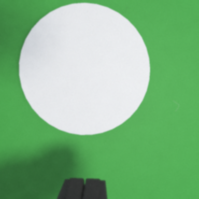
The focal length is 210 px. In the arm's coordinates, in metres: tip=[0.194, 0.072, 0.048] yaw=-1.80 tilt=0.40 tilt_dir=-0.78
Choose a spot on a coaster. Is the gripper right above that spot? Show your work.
Coaster: at (84, 68)
Where the gripper would land: (80, 156)
Error right in the image ≈ 0.002 m
Error up in the image ≈ 0.064 m
Image right, in the arm's axes = (cos(yaw), sin(yaw)) = (cos(-1.80), sin(-1.80)) = (-0.227, -0.974)
Image up, in the arm's axes = (-sin(yaw), cos(yaw)) = (0.974, -0.227)
Move = error right · image right + error up · image up = 0.002 · (-0.227, -0.974) + 0.064 · (0.974, -0.227) = (0.062, -0.016) m
New position = tip + move = (0.194, 0.072) + (0.062, -0.016) = (0.256, 0.056) m
Distance to move = √(0.062² + (-0.016)²) = 0.064 m
Lined up (within 0.02 m)? 0.064 ≥ 0.02, so no
